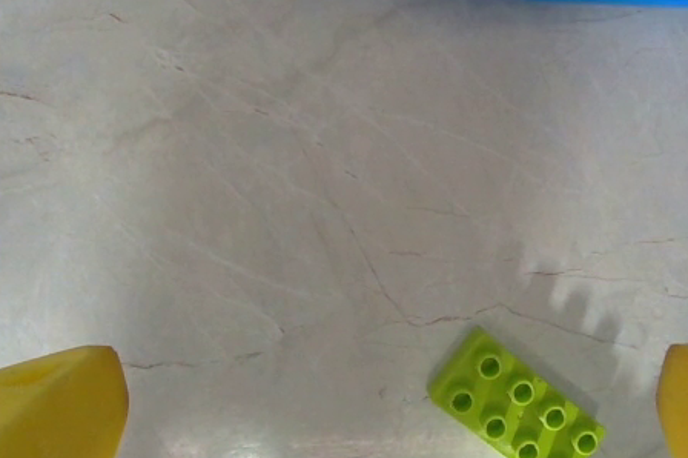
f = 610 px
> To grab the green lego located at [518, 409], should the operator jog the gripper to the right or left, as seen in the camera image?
Right.
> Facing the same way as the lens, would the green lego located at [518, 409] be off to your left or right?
Right.
